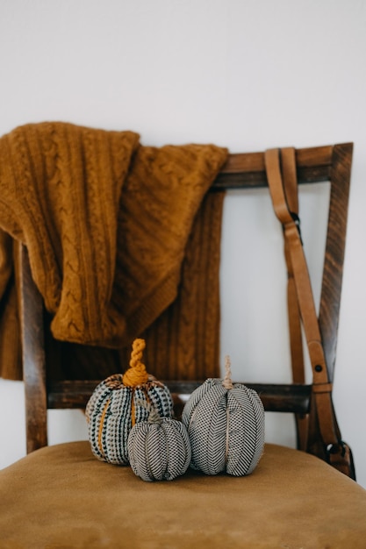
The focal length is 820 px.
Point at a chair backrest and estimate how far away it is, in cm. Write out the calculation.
Position in the image: (269, 393)
Opposite edges: (27, 401), (346, 211)
Span in the image = sqrt((346 - 27)^2 + (401 - 211)^2) = 371 px
Actual span: about 50.8 cm
Depth = focal length * actual span / span in the image = 820 * 50.8 / 371 = 112.3 cm
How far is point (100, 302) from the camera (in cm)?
109.5
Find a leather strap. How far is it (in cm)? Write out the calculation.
Position in the image: (305, 303)
Opposite edges: (276, 151), (341, 469)
Span in the image = sqrt((341 - 276)^2 + (469 - 151)^2) = 325 px
Actual span: about 44.4 cm
Depth = focal length * actual span / span in the image = 820 * 44.4 / 325 = 112.0 cm
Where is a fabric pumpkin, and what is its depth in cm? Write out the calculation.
Position in the image: (124, 408)
Opposite edges: (96, 457), (144, 341)
Span in the image = sqrt((144 - 96)^2 + (457 - 341)^2) = 126 px
Actual span: about 15.0 cm
Depth = focal length * actual span / span in the image = 820 * 15.0 / 126 = 97.6 cm
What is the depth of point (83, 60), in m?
1.263
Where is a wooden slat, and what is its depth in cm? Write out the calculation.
Position in the image: (184, 388)
Opposite edges: (50, 391), (308, 396)
Span in the image = sqrt((308 - 50)^2 + (396 - 391)^2) = 258 px
Actual span: about 34.9 cm
Depth = focal length * actual span / span in the image = 820 * 34.9 / 258 = 110.9 cm
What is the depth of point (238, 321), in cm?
122.7
